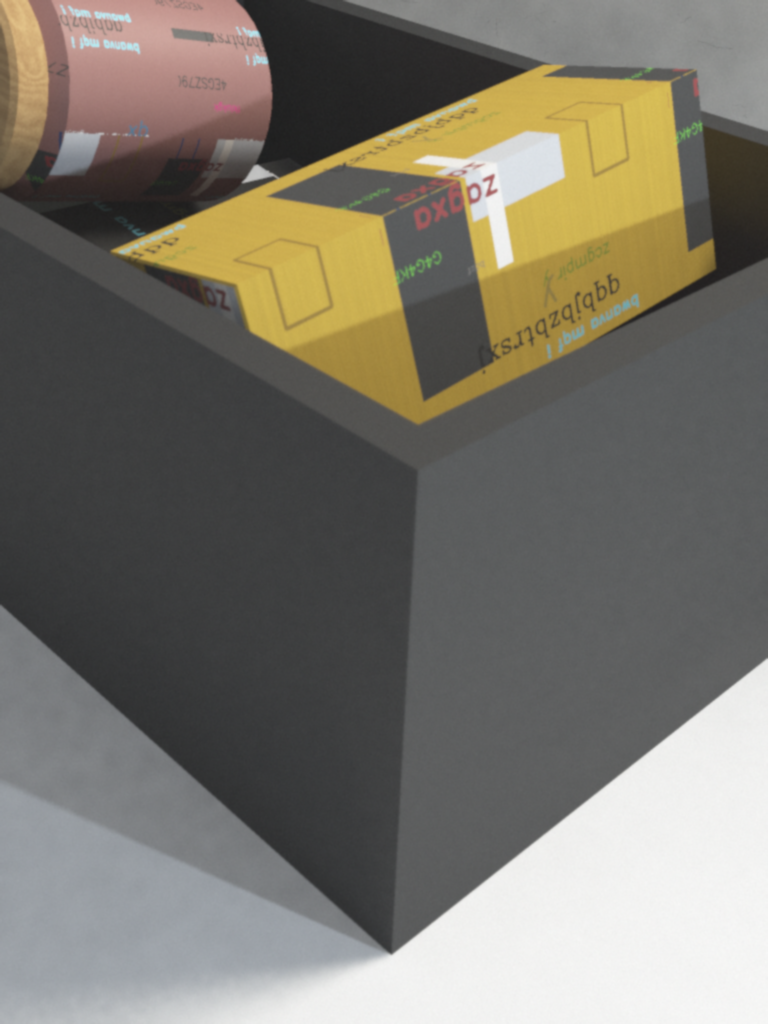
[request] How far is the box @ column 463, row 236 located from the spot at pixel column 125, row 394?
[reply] 0.113 m
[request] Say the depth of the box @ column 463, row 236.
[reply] 0.408 m
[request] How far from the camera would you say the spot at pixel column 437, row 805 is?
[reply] 0.372 m
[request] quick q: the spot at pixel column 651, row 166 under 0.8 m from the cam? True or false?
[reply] true
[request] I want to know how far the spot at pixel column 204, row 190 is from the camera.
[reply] 0.538 m
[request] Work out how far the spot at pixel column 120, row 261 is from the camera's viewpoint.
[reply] 0.381 m
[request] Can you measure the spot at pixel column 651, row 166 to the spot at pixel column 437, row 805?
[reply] 0.227 m
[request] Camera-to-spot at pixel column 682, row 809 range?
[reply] 0.444 m
